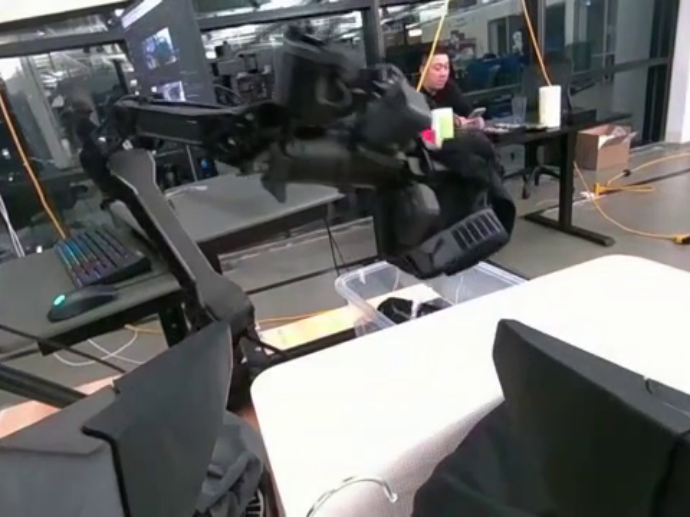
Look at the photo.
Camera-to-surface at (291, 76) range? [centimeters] 41.3 centimetres
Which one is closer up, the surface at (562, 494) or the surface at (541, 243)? the surface at (562, 494)
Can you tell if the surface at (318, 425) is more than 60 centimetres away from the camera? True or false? false
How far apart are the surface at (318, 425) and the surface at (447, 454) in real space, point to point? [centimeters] 11.6 centimetres
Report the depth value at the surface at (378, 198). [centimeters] 48.2 centimetres
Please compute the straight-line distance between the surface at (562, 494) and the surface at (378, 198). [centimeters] 41.3 centimetres
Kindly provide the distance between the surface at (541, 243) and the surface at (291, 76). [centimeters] 319.1 centimetres
